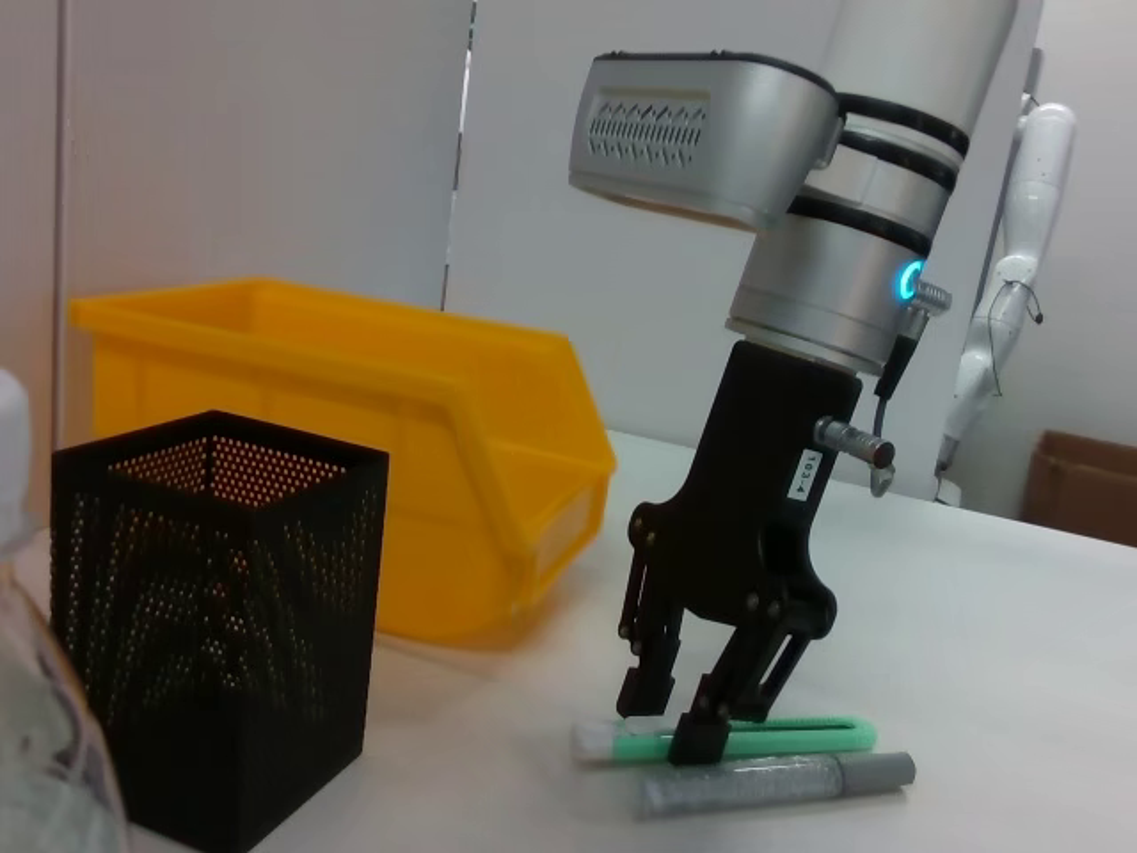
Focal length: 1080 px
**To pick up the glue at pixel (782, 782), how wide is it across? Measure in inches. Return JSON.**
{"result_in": 0.7}

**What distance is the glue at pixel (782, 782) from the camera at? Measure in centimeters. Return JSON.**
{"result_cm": 38.2}

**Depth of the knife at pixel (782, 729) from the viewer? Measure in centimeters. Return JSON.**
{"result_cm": 42.4}

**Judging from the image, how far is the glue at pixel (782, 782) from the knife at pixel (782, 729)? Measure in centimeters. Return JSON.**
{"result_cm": 4.4}

